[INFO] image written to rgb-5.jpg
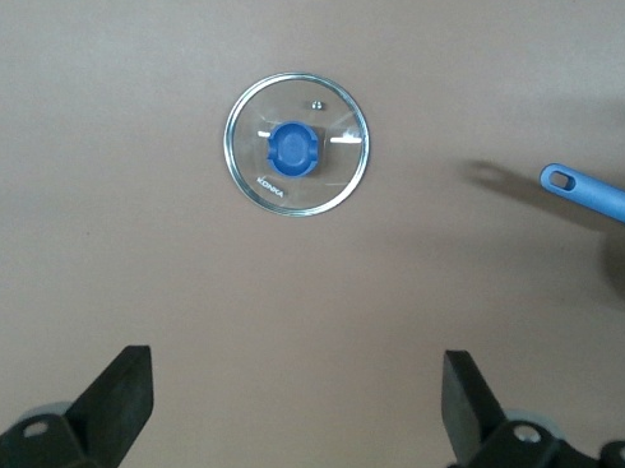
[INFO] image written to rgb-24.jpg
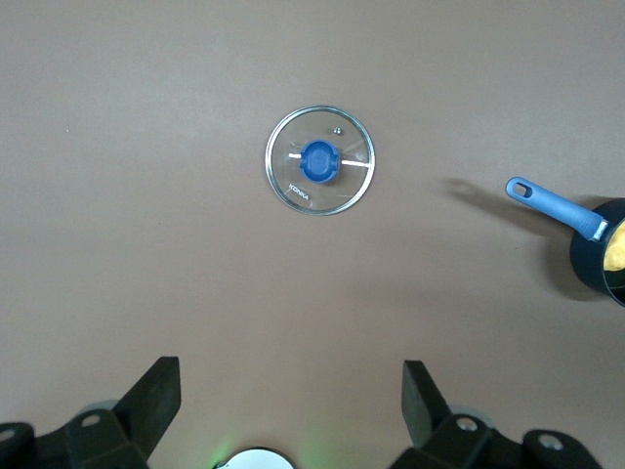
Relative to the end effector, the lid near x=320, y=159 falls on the right.
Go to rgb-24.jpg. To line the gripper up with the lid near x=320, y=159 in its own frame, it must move 14.2 centimeters up.
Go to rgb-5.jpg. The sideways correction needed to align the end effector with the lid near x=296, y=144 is 2.6 centimeters to the left.
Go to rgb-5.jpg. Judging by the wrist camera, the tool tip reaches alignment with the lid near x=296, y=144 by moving up.
